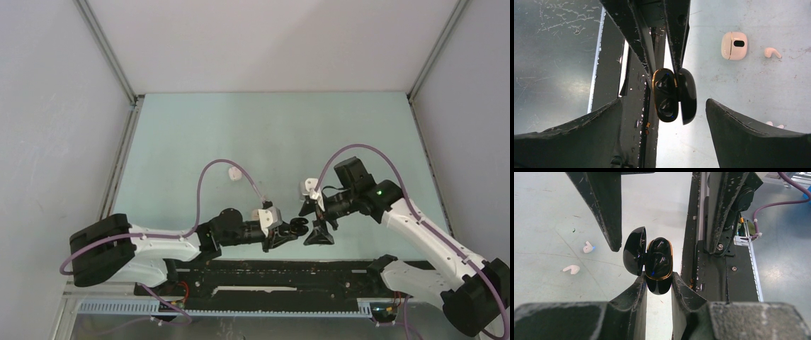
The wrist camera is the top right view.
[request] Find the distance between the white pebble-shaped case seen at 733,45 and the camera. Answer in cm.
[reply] 27.3 centimetres.
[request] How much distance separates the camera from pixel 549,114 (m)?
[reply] 0.347 metres.
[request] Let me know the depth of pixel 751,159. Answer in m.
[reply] 0.071 metres.
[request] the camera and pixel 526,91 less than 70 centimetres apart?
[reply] Yes.
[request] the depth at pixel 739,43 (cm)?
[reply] 27.2 centimetres.
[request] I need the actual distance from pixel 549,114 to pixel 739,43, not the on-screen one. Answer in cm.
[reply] 43.4 centimetres.
